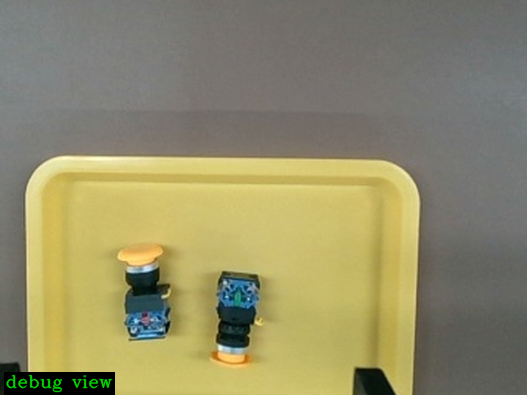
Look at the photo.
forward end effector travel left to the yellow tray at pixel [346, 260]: 0.34 m.
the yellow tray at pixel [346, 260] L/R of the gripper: Right.
